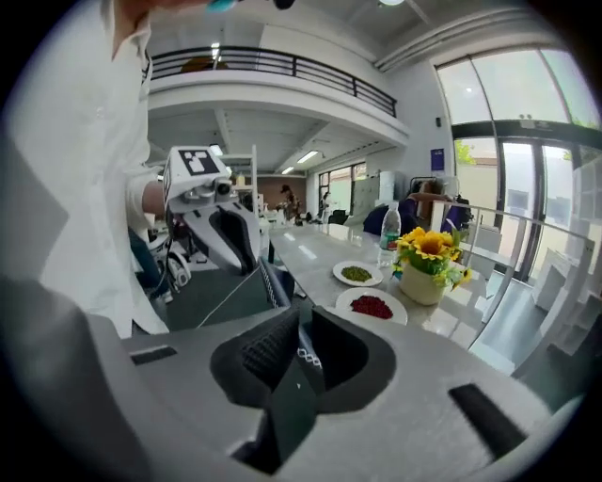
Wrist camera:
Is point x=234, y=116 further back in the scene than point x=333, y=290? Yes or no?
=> Yes
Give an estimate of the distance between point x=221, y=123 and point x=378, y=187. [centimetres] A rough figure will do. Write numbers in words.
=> Three hundred seventy-three centimetres
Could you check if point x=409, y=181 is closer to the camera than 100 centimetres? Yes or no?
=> No
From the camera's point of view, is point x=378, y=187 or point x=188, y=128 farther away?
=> Point x=378, y=187
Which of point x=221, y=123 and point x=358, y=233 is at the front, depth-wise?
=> Point x=358, y=233
